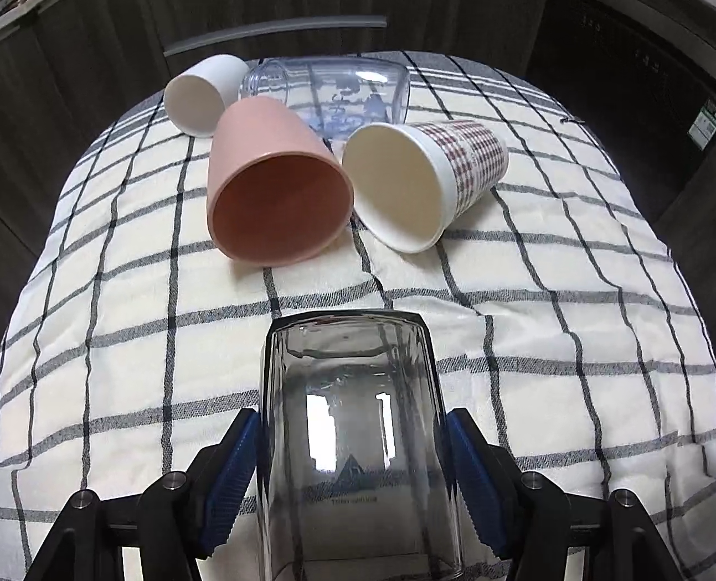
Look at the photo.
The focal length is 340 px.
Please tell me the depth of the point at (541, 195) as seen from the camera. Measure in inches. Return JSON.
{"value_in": 9.1}
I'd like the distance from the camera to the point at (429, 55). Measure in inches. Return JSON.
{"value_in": 14.8}
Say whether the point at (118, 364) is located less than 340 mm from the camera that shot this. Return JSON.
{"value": true}
